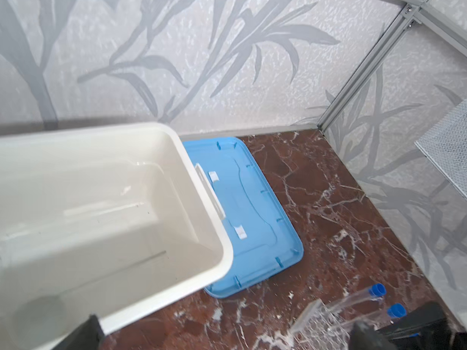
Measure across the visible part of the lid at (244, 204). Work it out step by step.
Actual size ≈ 35.0 cm
Edge pixels: (235, 138), (256, 283)
Apparent size = √((256 − 235)² + (283 − 138)²) = 147 px
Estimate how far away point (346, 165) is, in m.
0.884
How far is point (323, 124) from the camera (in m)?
0.903
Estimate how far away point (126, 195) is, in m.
0.467
